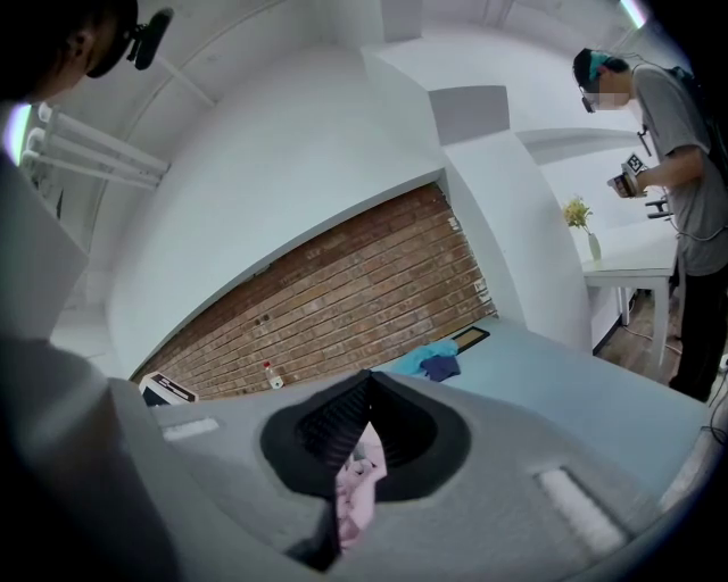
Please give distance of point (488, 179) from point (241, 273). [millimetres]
Roughly 1109 millimetres.

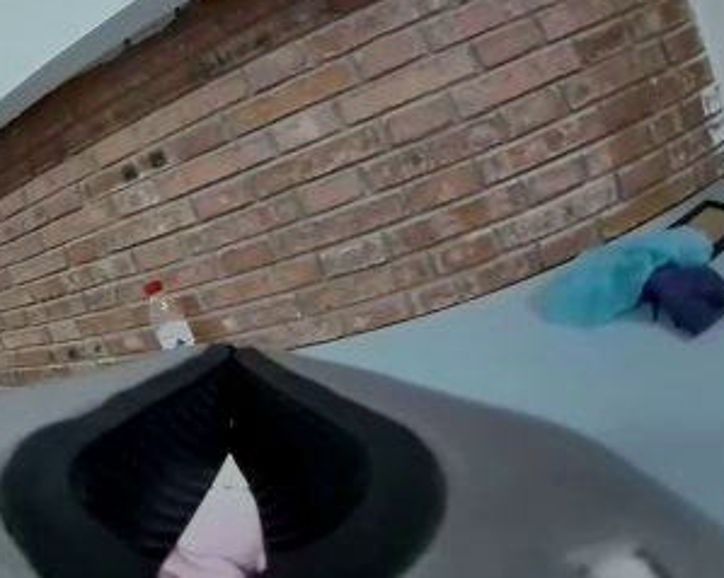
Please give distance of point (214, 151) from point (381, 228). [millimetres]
Roughly 322 millimetres.

